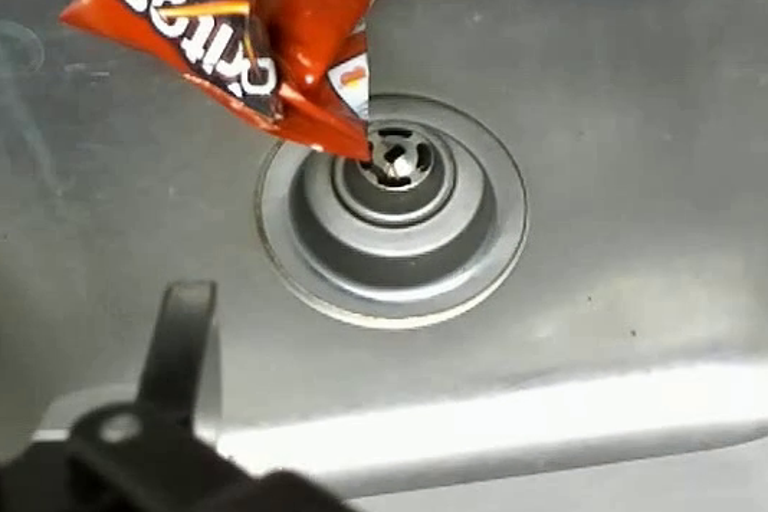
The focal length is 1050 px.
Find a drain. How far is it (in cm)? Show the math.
Pixel: (391, 229)
Endpoints: (280, 273), (510, 158)
Size in the image = sqrt((510 - 280)^2 + (273 - 158)^2) = 257 px
True size: about 11.6 cm
Depth = focal length * true size / size in the image = 1050 * 11.6 / 257 = 47.4 cm
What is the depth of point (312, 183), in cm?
46.8
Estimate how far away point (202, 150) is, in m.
0.44
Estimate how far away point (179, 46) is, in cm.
35.7
